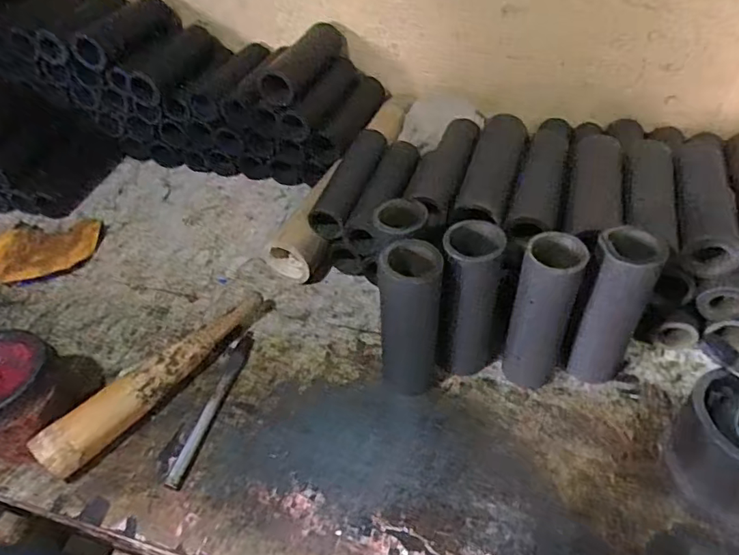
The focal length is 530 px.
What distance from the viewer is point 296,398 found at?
58.6cm

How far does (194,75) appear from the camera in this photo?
2.753 ft

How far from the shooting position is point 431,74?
86.2cm

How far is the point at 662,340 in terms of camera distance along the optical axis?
0.60 metres

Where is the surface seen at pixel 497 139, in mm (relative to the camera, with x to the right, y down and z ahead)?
(155, -167, 642)

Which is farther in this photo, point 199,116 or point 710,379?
point 199,116

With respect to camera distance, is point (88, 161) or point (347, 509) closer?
point (347, 509)

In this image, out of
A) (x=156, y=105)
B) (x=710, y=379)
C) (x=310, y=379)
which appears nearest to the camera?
(x=710, y=379)

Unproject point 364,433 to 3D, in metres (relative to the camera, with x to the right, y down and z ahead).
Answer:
(-0.005, 0.162, 0.552)

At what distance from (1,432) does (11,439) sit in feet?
0.04

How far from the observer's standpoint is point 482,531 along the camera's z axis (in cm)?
47.5

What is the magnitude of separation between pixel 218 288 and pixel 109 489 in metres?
0.28

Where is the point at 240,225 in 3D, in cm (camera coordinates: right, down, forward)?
(-19.5, -7.8, 80.4)

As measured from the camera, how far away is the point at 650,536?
0.46 metres

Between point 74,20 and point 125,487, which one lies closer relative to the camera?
point 125,487

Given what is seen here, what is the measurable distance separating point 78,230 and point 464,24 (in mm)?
646

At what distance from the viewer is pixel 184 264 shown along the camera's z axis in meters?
0.75

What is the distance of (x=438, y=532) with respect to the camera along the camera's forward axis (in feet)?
1.56

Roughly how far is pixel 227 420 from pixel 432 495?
22.4 cm

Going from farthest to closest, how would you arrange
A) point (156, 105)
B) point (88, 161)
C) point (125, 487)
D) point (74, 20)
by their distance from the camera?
point (88, 161)
point (156, 105)
point (74, 20)
point (125, 487)

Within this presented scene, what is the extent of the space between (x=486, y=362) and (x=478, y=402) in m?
0.05

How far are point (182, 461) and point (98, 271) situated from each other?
0.35 metres

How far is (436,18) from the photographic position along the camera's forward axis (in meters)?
0.81
